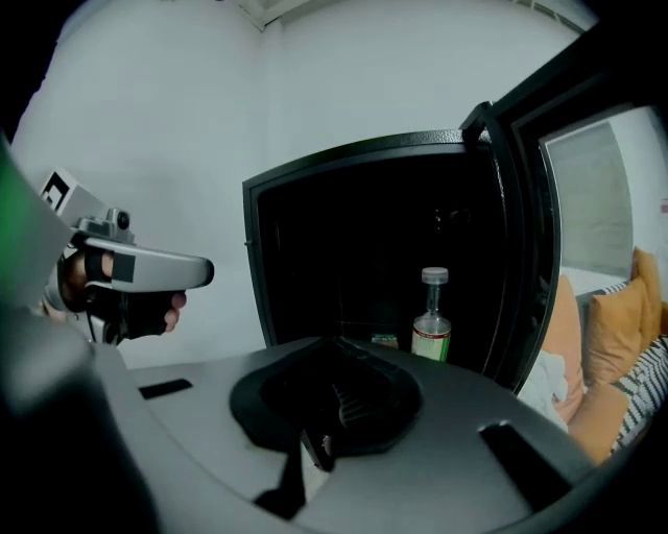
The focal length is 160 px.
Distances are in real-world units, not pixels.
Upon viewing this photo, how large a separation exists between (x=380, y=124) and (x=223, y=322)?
90.9cm

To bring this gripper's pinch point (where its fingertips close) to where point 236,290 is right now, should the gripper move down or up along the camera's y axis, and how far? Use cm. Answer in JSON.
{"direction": "down", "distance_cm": 6.0}

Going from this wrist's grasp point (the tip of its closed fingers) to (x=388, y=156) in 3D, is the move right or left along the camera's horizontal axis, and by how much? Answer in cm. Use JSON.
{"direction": "right", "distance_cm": 7.1}

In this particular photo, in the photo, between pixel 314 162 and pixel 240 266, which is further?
pixel 240 266

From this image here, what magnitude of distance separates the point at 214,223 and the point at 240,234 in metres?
0.118

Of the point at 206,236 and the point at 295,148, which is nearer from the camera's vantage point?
the point at 206,236

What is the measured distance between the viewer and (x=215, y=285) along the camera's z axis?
0.478 metres

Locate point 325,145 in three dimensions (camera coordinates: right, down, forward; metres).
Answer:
(-0.032, -0.434, 0.508)

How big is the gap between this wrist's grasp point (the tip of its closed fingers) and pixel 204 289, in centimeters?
54.4

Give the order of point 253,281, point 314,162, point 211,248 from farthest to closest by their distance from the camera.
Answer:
point 211,248 > point 253,281 > point 314,162

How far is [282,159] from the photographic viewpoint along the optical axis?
55.4 centimetres

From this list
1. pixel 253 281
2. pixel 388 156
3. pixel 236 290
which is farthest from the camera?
pixel 236 290

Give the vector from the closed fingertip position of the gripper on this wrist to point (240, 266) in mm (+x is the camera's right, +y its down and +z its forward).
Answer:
(-369, -34, 475)

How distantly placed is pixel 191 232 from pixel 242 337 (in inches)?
17.34

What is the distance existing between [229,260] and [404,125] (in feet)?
2.619

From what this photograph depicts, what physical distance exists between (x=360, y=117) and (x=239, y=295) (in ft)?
2.705

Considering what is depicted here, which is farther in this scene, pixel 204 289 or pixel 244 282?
pixel 244 282

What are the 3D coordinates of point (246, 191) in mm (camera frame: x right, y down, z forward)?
(-147, -119, 234)

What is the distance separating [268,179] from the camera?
0.216m

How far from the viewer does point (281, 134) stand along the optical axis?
1.779 feet

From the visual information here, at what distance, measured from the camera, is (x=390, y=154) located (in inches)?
6.16

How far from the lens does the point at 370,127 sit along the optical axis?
45.1 cm

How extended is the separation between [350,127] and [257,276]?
0.593 m

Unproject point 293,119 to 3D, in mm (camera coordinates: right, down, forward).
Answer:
(-170, -608, 524)

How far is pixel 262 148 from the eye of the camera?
56.4cm

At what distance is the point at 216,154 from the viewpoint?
1.493 feet

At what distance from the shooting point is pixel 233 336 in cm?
51.4
